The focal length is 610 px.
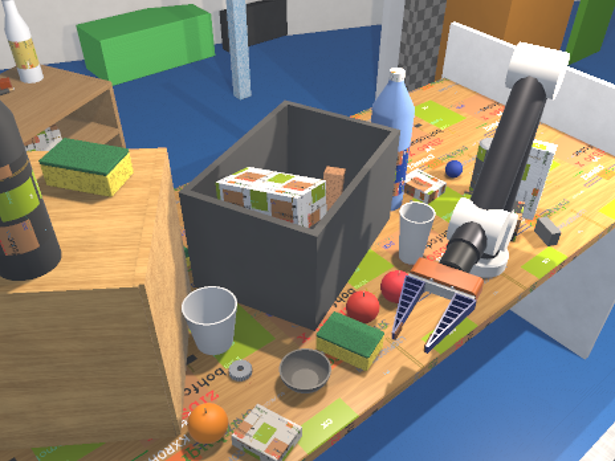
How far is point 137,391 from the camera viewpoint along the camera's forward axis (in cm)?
85.3

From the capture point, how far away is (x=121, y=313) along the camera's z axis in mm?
757

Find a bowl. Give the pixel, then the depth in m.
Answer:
(305,370), 1.027 m

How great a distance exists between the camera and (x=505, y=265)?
1.22 metres

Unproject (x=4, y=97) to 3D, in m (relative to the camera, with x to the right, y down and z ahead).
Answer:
(-0.807, -0.351, 1.721)

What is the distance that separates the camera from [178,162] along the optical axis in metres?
2.82

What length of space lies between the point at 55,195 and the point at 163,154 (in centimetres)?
17.0

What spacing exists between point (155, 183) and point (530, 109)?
60.8 centimetres

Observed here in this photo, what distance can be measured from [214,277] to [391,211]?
457 mm

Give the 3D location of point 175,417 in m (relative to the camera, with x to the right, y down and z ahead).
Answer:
(-0.197, 0.280, 0.905)

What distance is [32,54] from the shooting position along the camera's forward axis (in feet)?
5.76

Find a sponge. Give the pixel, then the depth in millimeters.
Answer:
(350, 341), 1032 millimeters

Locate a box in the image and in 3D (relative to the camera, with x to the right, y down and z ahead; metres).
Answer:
[267,436], at (-0.061, 0.309, 0.899)

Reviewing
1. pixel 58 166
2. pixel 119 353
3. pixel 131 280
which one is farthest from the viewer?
pixel 58 166

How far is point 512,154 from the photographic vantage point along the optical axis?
1.00m

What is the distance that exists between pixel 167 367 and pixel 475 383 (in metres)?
1.26

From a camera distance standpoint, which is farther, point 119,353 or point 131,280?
point 119,353

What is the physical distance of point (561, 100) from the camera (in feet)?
5.43

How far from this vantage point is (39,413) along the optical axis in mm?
866
